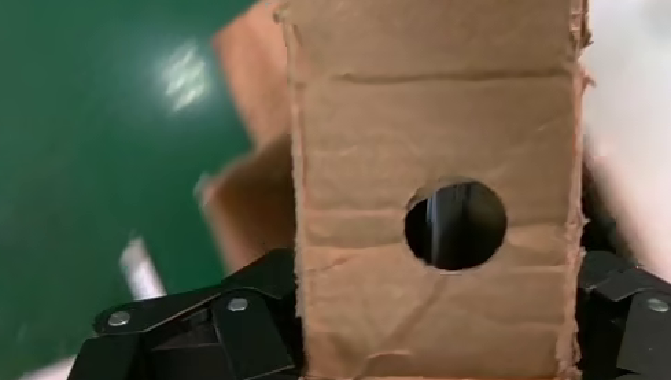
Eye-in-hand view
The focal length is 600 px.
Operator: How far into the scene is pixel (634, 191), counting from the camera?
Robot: 53.3 cm
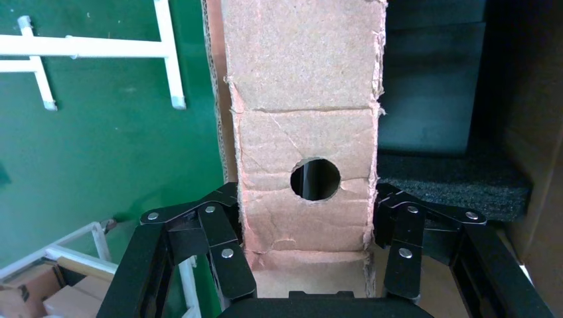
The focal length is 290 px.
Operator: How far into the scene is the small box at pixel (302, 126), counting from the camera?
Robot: 10.6 cm
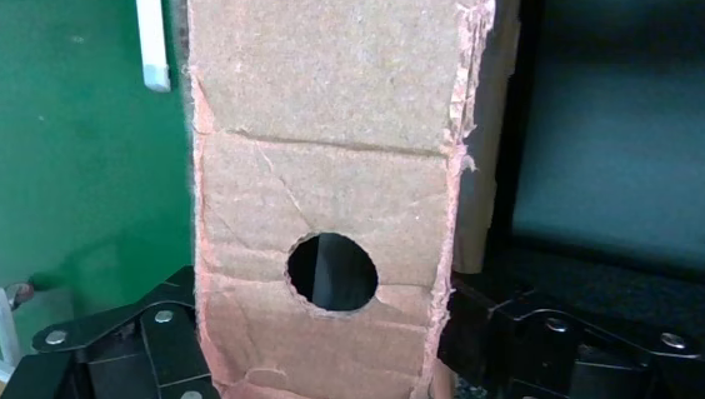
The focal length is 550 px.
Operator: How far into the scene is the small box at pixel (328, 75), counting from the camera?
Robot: 10.3 cm
